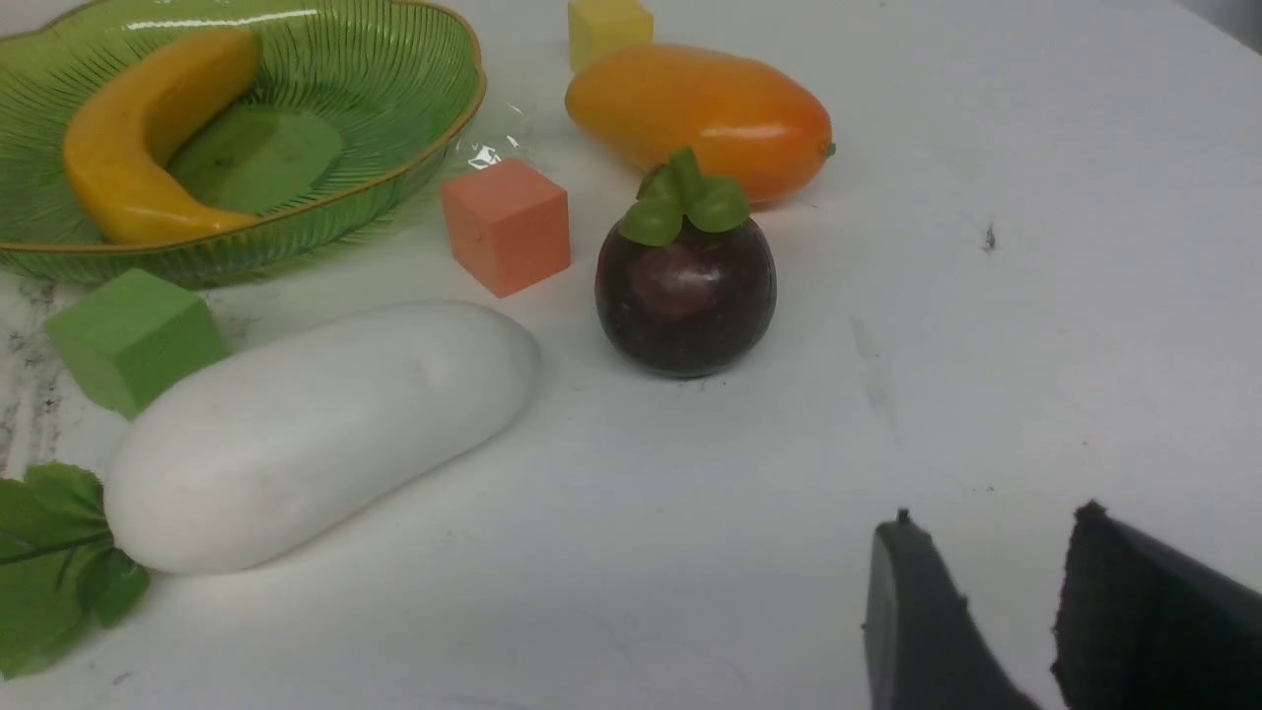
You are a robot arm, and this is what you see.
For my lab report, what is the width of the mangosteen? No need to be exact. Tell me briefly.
Edge to edge, the mangosteen spans 63 millimeters.
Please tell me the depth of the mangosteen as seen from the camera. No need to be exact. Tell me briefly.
In camera coordinates, the mangosteen has a depth of 286 millimeters.
